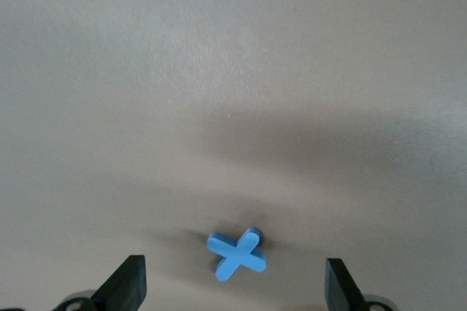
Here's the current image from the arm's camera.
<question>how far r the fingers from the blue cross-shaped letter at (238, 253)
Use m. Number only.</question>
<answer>0.02</answer>
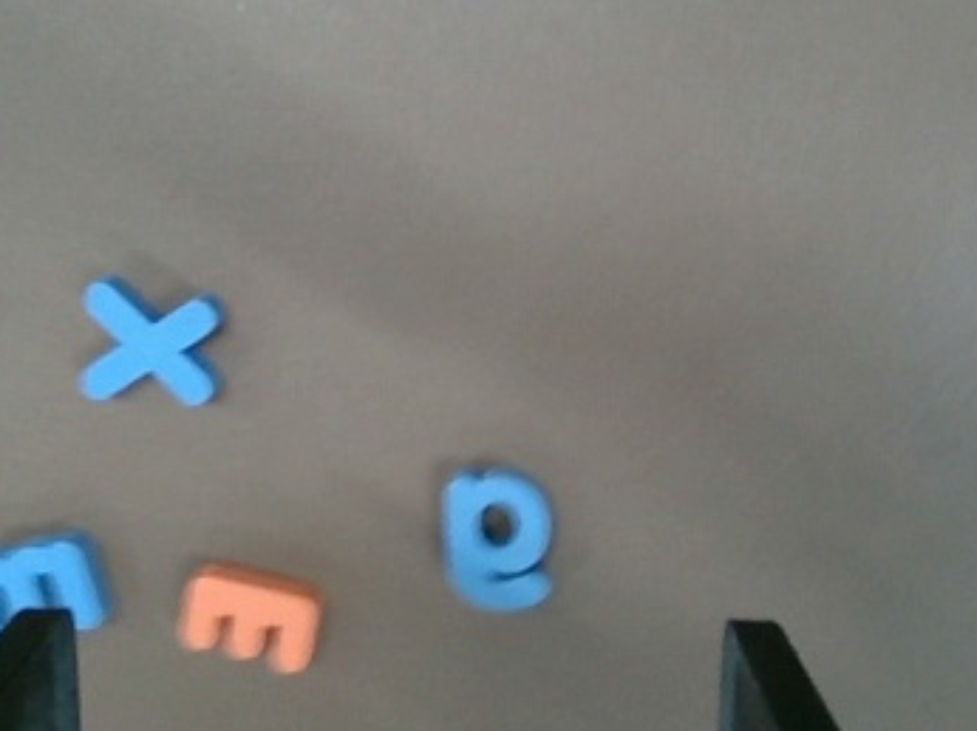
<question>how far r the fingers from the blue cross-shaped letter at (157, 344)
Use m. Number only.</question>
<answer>0.12</answer>
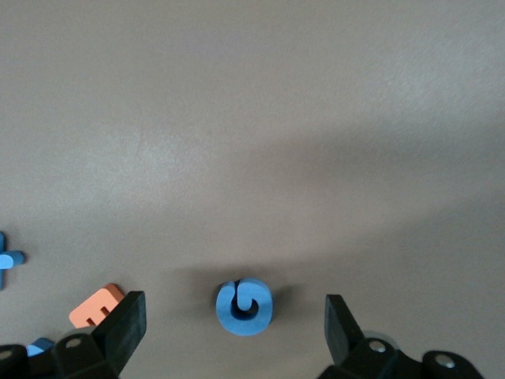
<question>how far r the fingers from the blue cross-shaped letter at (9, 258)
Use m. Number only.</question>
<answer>0.14</answer>
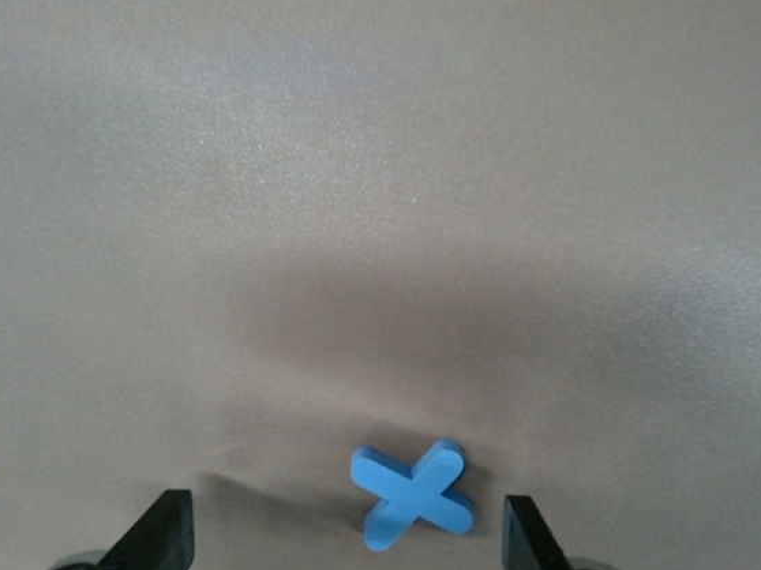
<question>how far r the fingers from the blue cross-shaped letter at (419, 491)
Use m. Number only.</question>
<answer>0.03</answer>
